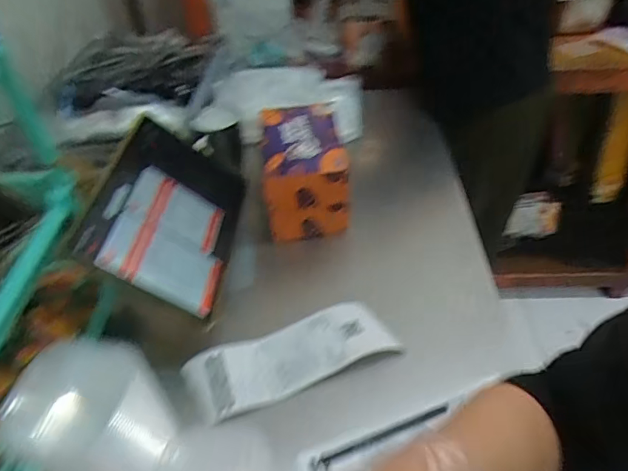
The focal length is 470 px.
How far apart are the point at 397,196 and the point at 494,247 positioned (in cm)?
79.6

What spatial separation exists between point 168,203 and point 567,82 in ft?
3.164

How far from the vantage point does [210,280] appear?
20.67 inches

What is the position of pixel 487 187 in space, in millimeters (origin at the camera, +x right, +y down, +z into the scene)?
(561, -156, 1503)

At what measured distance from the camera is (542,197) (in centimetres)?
162.4

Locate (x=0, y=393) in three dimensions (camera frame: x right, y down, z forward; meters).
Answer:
(-0.327, 0.164, 0.486)

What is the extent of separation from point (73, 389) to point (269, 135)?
1.436 feet

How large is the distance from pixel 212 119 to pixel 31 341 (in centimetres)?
40.9

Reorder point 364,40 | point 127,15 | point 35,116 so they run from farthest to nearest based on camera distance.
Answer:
point 127,15 → point 364,40 → point 35,116

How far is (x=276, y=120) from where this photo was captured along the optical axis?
706 millimetres

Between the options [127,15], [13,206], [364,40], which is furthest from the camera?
[127,15]

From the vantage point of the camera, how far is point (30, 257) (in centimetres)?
40.8

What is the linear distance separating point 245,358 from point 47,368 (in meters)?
0.228

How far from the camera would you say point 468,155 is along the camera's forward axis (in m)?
1.338

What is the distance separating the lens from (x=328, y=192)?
2.034 ft

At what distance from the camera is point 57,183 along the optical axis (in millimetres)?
462

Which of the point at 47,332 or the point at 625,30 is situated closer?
the point at 47,332

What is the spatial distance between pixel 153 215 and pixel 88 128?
40.2cm

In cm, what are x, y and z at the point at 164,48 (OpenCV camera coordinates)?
(-29.8, -37.2, 92.6)

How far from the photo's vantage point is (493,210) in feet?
5.198

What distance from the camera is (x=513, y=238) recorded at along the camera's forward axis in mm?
1674

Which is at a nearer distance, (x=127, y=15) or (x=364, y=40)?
(x=364, y=40)

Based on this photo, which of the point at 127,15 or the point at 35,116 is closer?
the point at 35,116
